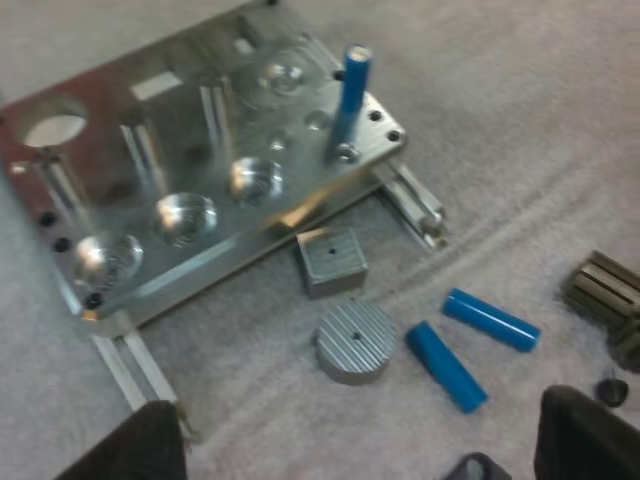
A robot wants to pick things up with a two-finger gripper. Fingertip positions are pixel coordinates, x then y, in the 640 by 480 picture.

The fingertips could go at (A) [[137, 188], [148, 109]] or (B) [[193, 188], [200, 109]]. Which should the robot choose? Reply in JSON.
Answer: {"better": "A", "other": "misses"}

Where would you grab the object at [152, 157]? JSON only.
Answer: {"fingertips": [[113, 157], [175, 139]]}

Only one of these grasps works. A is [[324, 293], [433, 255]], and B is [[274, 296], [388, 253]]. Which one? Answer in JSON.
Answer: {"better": "B", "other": "finger_hits_object"}

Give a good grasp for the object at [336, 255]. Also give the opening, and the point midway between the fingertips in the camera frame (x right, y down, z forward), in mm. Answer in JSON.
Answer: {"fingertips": [[283, 299], [379, 248]], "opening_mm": 80, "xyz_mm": [0, 16, 429]}

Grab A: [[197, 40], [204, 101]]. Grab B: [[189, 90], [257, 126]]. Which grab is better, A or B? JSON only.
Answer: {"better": "B", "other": "finger_hits_object"}

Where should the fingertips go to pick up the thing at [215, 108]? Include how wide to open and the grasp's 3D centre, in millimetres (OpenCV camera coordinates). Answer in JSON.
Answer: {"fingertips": [[190, 117], [248, 108]], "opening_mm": 39, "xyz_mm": [-77, -94, 414]}

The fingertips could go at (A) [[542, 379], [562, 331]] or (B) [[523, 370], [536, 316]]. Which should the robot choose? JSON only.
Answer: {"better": "B", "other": "misses"}

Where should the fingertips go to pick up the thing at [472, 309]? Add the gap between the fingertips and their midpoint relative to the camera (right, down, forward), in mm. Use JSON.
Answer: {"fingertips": [[477, 346], [499, 300]], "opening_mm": 39, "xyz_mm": [107, 49, 420]}

